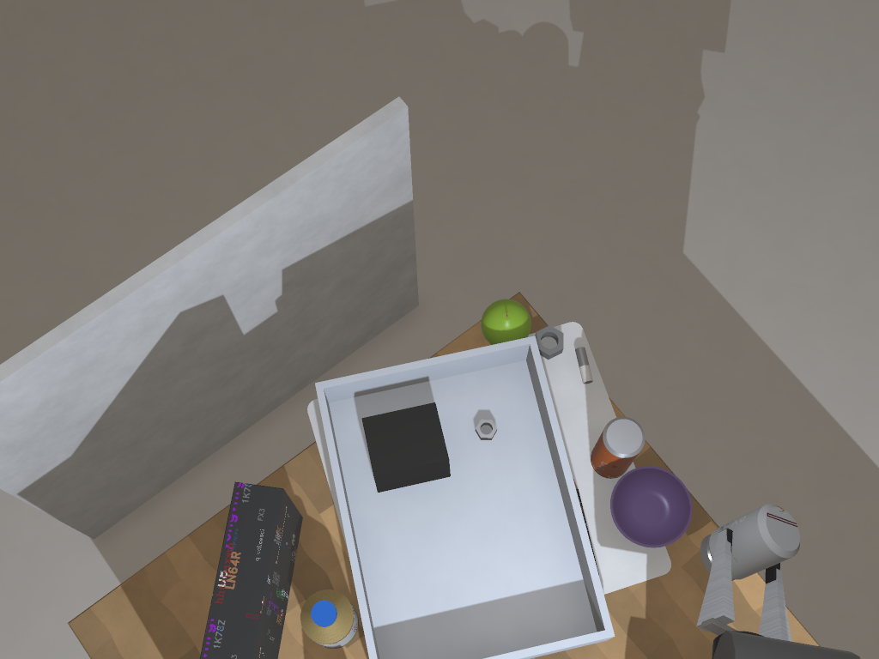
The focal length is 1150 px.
Tell me the depth offset from the jar located at [756, 541] to the surface at [511, 576].
Answer: 0.28 m
The box located at [406, 447] is how far from the camera?
Answer: 1.50 m
Find the depth of the battery located at [584, 365].
Answer: 1.59 m
